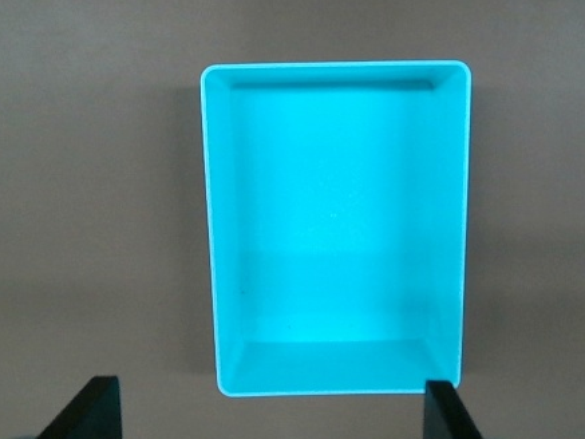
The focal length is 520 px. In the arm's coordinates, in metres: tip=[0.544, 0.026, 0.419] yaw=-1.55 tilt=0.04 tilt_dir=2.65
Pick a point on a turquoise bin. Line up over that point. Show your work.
Turquoise bin: at (336, 161)
Where the gripper would land: (304, 201)
Offset right in the image ≈ 0.036 m
Offset up in the image ≈ 0.043 m
Image right, in the arm's axes = (cos(yaw), sin(yaw)) = (cos(-1.55), sin(-1.55)) = (0.021, -1.000)
Image up, in the arm's axes = (-sin(yaw), cos(yaw)) = (1.000, 0.021)
Move = offset right · image right + offset up · image up = 0.036 · (0.021, -1.000) + 0.043 · (1.000, 0.021) = (0.044, -0.035) m
Target = tip + move = (0.544, 0.026) + (0.044, -0.035) = (0.588, -0.009) m
Length of the move = √(0.044² + (-0.035)²) = 0.056 m
Already lined up (within 0.02 m)? 0.056 ≥ 0.02, so no
